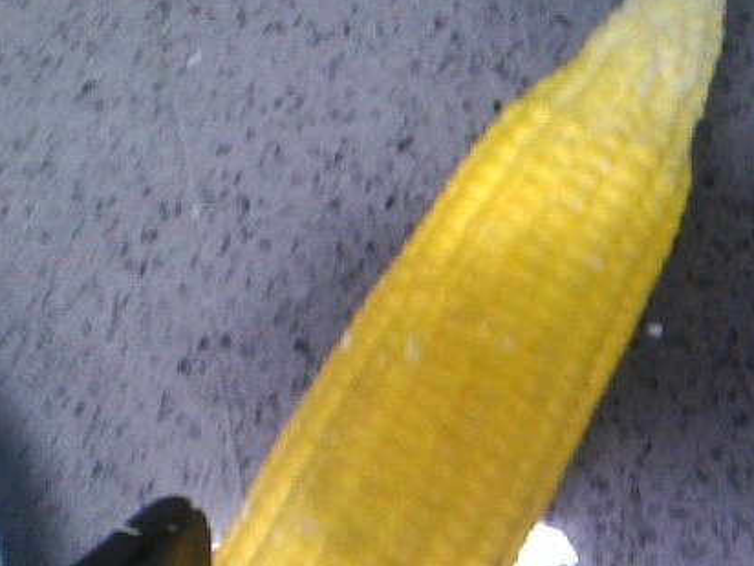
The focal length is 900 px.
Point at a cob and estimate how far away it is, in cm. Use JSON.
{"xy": [471, 385], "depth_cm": 15.1}
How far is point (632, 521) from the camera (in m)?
0.190
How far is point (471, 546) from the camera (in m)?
0.153
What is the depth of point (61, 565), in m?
0.205
